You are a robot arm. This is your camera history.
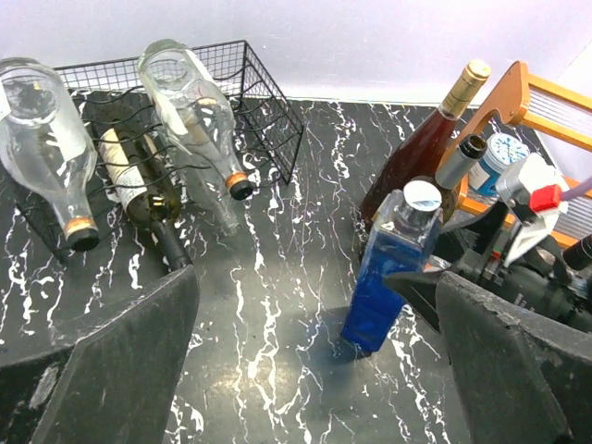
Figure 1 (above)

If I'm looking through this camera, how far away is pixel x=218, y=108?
53.2 cm or so.

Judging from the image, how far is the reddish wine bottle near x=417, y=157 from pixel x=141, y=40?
Estimated: 50.5 cm.

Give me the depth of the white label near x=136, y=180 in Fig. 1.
It's about 55.5 cm away.

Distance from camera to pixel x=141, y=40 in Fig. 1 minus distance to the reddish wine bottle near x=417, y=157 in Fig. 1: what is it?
Roughly 14.3 cm farther from the camera.

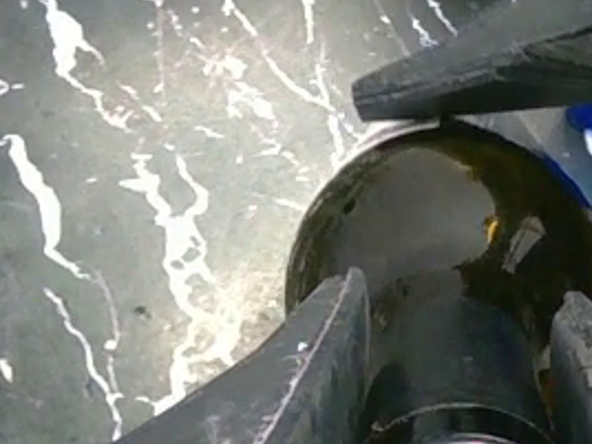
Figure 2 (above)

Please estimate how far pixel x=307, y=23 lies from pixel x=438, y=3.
I get 6.0 cm.

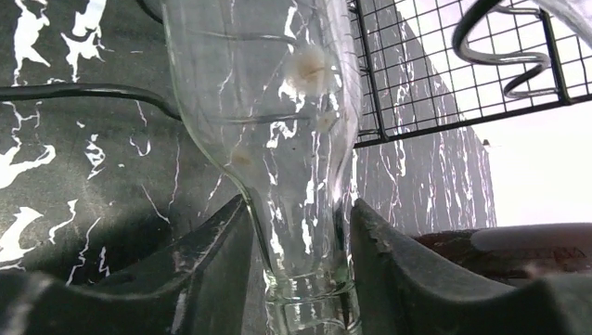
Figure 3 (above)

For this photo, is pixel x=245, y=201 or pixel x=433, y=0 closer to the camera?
Pixel x=245, y=201, I think.

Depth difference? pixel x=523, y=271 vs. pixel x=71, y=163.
Approximately 17.6 cm.

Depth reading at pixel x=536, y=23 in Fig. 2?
17.9 cm from the camera.

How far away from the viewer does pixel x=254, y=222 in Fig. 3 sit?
12.2 cm, roughly.

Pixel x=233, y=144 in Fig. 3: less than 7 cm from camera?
No

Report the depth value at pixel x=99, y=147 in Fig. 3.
Its depth is about 12.8 cm.

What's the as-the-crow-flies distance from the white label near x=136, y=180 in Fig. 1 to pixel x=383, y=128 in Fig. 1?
That's roughly 51.0 cm.

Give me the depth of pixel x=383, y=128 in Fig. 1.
Estimated at 83.6 cm.

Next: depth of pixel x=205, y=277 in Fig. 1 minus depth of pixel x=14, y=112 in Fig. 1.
The gap is 14.5 cm.

